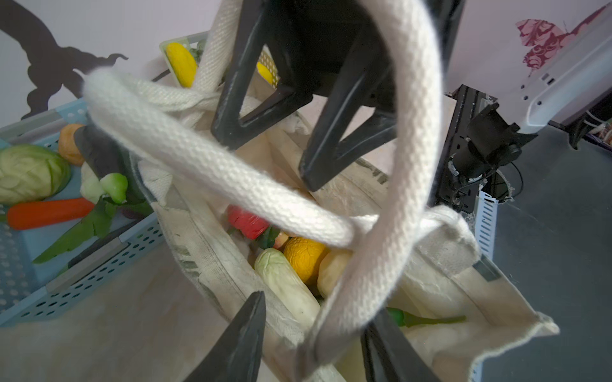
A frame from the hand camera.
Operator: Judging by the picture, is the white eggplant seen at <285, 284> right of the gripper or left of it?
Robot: left
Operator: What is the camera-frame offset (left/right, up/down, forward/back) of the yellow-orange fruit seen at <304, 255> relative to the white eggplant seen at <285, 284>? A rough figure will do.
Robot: right: 2 centimetres, then up: 2 centimetres, then forward: 4 centimetres
